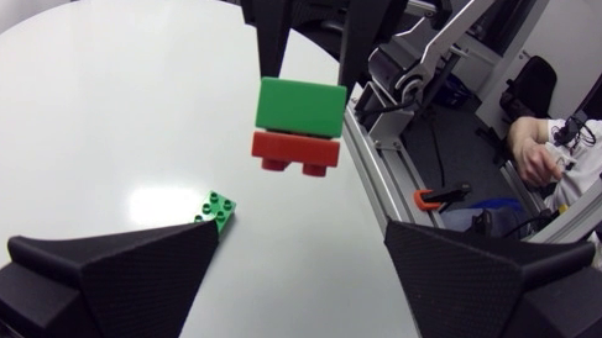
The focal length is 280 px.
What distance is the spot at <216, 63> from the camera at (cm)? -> Roughly 47.1 centimetres from the viewpoint.
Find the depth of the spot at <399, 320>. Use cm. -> Around 27.2 centimetres.
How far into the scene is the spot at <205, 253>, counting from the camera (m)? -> 0.103 metres, roughly.
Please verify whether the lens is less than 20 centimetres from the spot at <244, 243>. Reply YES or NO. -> NO
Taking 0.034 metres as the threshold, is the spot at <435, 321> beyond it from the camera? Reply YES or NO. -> YES
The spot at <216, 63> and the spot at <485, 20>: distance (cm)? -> Roughly 326.1 centimetres in a straight line.
